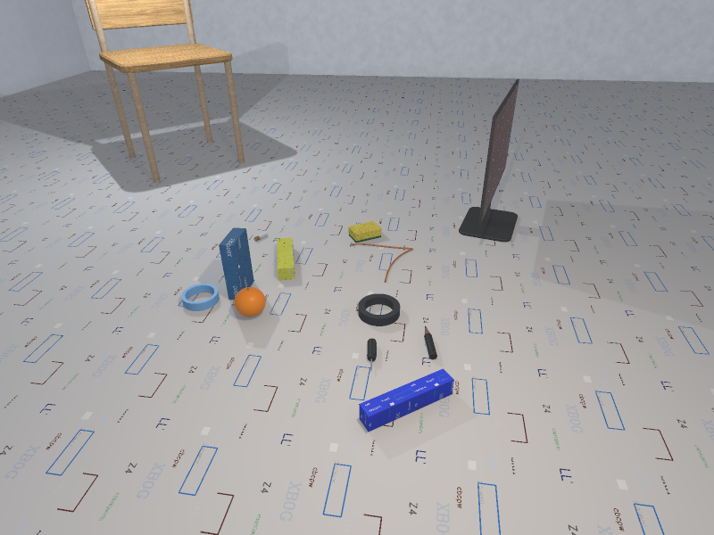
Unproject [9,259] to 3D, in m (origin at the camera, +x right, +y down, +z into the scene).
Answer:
(-1.073, -0.023, 1.502)

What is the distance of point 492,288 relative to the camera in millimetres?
1342

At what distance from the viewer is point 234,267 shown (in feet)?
4.097

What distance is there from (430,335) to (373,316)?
14.8 cm

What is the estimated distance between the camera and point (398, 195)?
1.884m

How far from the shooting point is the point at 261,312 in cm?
123.7

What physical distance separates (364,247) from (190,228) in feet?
2.003

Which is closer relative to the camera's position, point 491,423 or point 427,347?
point 491,423

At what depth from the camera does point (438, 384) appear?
0.980 meters

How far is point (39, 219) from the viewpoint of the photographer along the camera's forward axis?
1.739 metres

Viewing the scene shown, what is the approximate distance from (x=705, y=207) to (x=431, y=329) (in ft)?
4.189

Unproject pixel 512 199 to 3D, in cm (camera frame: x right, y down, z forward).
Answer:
(59.0, -25.9, 184.4)

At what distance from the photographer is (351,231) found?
1.583m

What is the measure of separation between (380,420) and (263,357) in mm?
329

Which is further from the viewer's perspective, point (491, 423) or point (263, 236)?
point (263, 236)

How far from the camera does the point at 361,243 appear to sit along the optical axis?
155.5 cm

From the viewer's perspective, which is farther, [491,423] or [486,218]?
[486,218]

